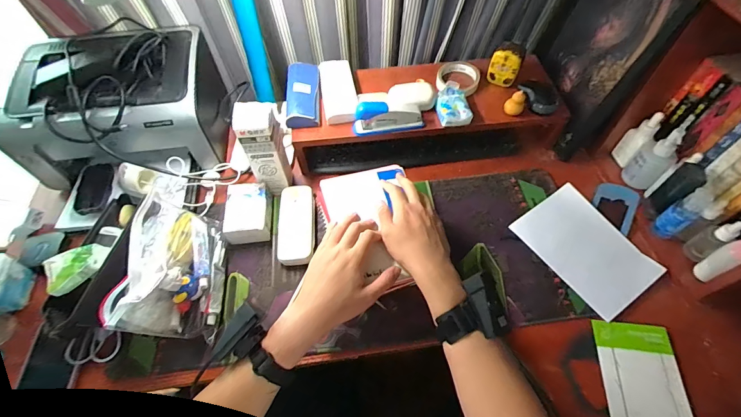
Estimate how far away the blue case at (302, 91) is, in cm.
70.2
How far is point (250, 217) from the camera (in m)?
0.629
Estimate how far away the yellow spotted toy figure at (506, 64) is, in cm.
70.1
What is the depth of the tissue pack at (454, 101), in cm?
67.8
